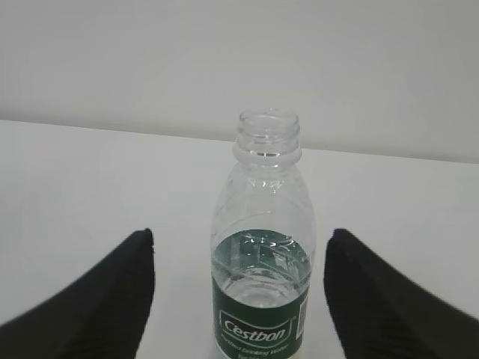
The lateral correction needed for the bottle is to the right.
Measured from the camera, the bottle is 7.2 in away.
